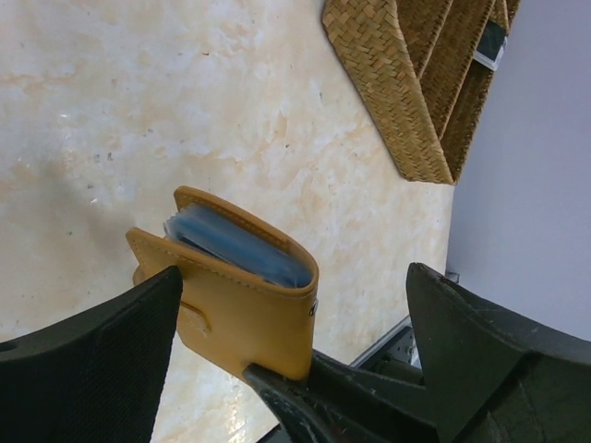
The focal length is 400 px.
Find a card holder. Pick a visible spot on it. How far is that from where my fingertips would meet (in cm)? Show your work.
Where the fingertips would meet: pixel (296, 273), depth ≈ 14.9 cm
Card holder: pixel (245, 325), depth ≈ 16.5 cm
Forward = object depth − fingertip depth = 16.5 − 14.9 = 1.6 cm
Right of the fingertips ≈ -2.1 cm
Down from the fingertips ≈ 2.4 cm
Total distance = √(forward² + right² + down²) = √(1.6² + (-2.1)² + 2.4²) = 3.6 cm
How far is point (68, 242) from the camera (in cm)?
20.5
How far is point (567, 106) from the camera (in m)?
0.580
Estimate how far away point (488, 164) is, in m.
0.668
